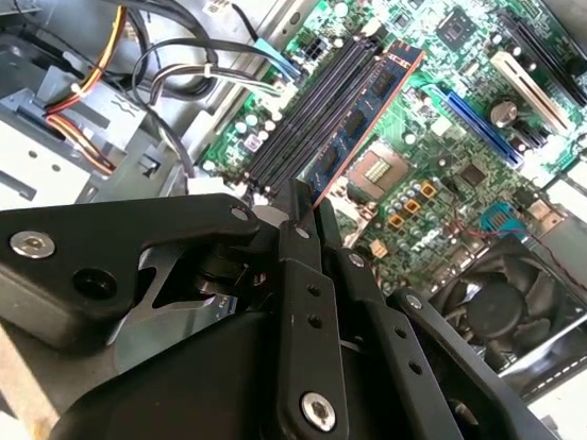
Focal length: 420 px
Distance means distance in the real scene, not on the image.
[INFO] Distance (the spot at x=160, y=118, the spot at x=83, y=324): 9.2in.
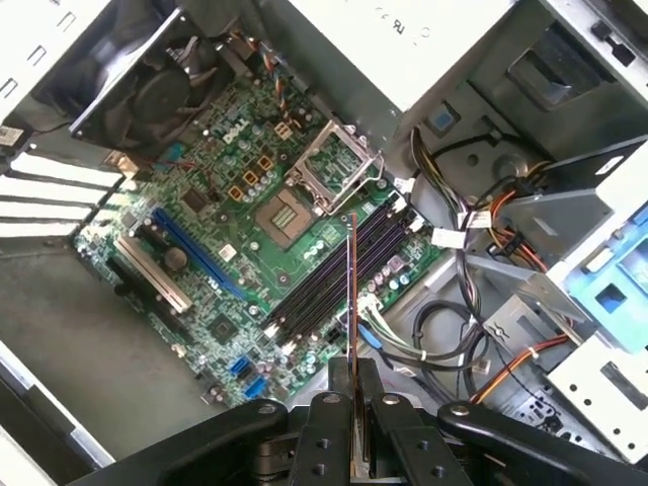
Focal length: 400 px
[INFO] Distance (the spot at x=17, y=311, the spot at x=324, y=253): 9.0in.
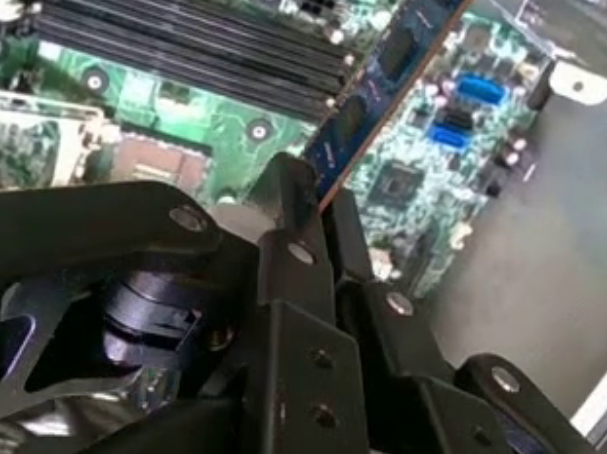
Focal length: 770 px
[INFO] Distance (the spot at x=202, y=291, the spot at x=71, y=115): 9.5in.
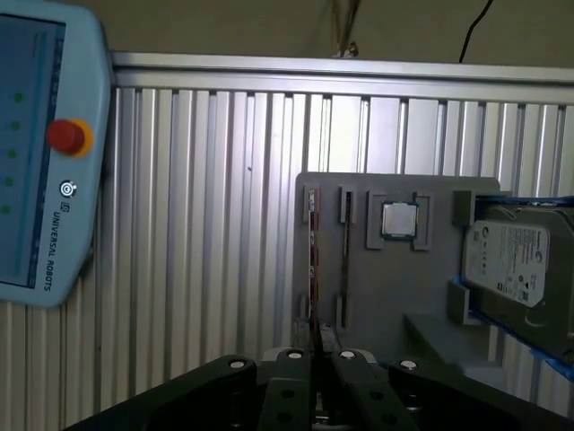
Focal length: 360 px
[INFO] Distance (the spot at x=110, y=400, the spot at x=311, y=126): 14.4in.
